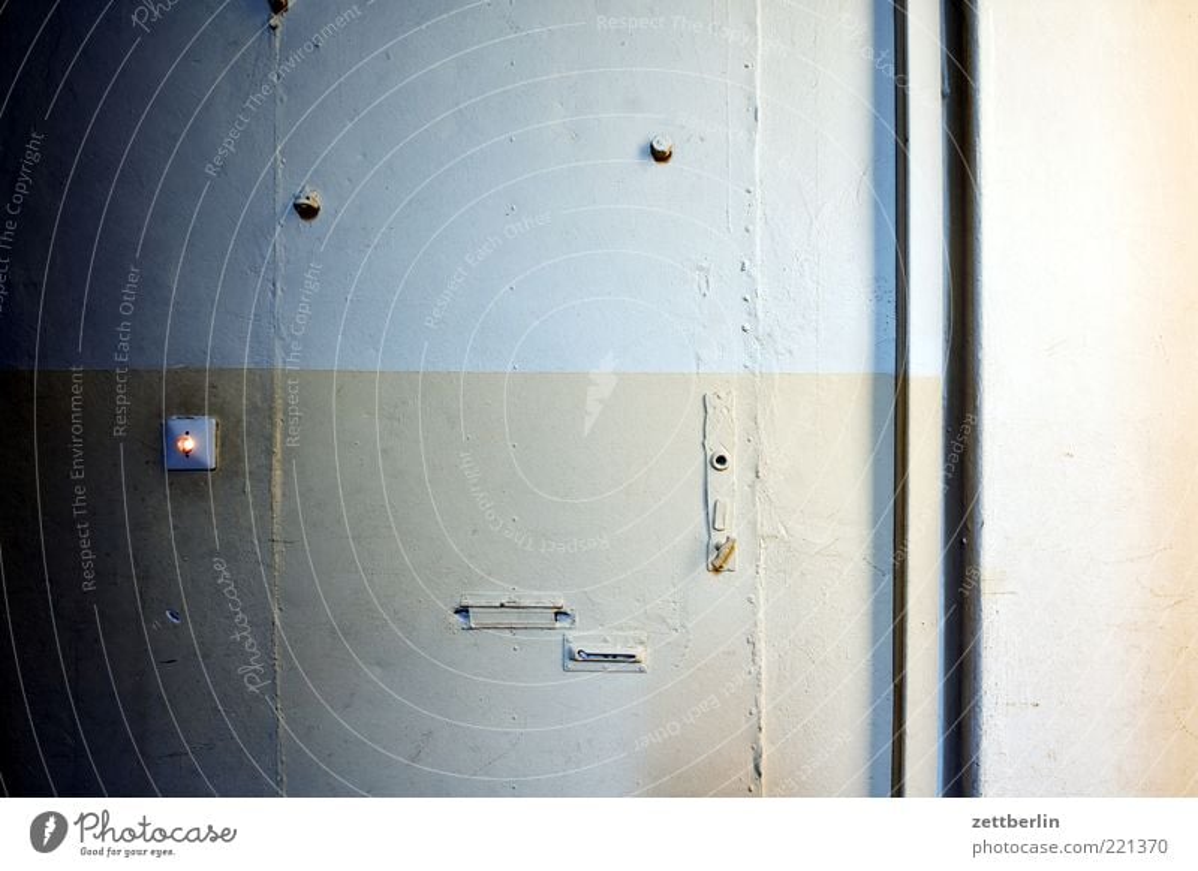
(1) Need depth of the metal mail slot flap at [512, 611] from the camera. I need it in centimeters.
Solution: Approximately 119.4 cm.
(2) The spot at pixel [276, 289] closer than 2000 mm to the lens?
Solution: yes
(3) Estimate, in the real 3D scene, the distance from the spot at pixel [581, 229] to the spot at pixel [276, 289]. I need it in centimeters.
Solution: Around 50.9 cm, point to point.
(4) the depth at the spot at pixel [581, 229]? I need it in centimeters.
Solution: 118.2 cm or so.
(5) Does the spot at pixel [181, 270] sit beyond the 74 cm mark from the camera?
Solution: yes
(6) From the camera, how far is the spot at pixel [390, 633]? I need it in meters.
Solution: It's 1.198 m away.
